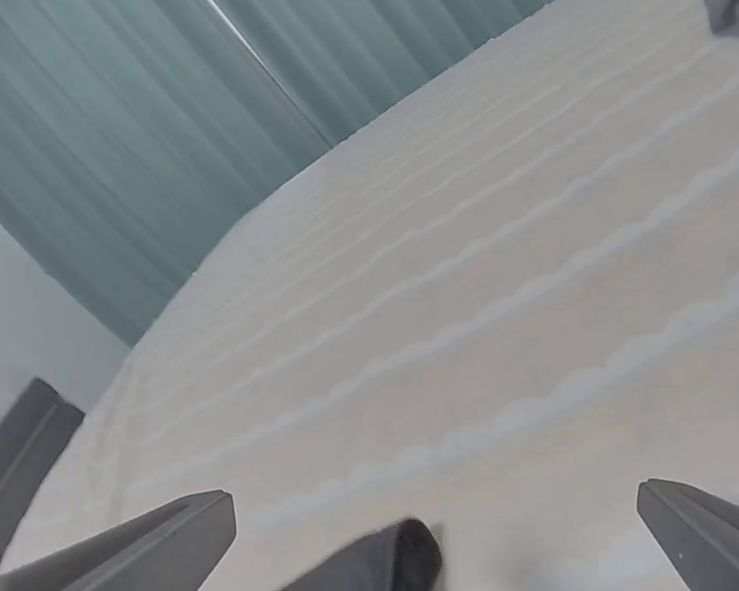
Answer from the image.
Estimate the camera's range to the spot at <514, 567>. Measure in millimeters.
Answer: Around 140mm.
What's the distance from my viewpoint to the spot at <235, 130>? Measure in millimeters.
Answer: Around 1568mm.
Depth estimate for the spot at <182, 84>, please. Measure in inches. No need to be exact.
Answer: Around 58in.
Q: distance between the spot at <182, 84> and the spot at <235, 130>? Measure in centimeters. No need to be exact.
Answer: Around 26cm.
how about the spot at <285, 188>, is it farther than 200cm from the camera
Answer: No.
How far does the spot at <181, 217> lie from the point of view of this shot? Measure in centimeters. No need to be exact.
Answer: Around 181cm.
